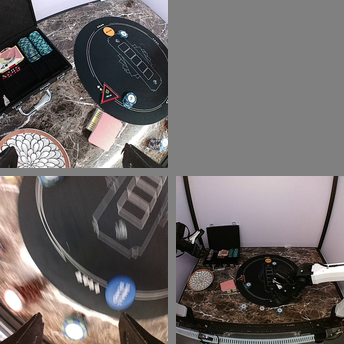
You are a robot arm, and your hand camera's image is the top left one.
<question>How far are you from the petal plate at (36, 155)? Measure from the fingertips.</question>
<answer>0.270 m.</answer>
